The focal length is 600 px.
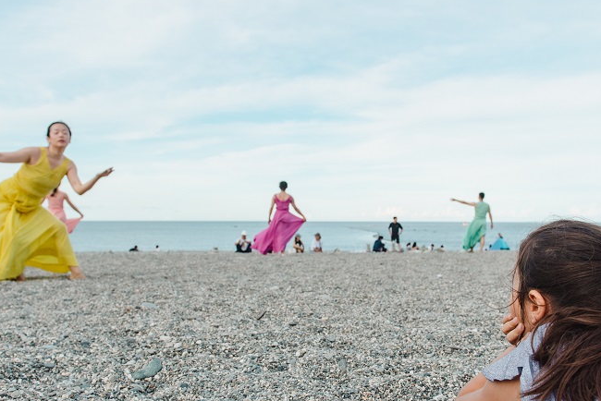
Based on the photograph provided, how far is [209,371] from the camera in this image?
4105 mm

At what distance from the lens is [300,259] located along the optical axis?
1397 centimetres

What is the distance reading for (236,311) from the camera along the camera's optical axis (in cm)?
617

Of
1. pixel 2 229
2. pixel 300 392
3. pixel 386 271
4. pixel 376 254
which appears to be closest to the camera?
pixel 300 392

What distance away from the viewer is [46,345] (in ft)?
15.7

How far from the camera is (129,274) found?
9.99 meters

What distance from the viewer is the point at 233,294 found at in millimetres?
7437

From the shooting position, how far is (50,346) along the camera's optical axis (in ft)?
15.5

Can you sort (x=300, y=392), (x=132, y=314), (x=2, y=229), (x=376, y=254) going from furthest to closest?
(x=376, y=254) > (x=2, y=229) > (x=132, y=314) > (x=300, y=392)

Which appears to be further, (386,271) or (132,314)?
(386,271)

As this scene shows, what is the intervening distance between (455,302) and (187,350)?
3441 mm

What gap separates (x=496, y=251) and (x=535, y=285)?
1685 cm

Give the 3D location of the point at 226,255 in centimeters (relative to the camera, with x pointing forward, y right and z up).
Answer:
(1611, -197, -148)

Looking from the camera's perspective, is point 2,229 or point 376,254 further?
point 376,254

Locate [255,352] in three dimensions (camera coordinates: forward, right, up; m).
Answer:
(4.55, -0.34, -1.16)

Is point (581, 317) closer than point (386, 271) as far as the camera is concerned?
Yes

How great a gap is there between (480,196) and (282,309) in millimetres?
13543

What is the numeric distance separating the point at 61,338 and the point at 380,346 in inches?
102

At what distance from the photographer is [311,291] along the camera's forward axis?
7.61 meters

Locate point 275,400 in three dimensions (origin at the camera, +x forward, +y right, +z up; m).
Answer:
(3.50, -0.14, -1.18)

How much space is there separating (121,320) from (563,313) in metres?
4.48

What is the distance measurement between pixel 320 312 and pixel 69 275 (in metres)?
5.26

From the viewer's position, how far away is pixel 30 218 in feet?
29.7
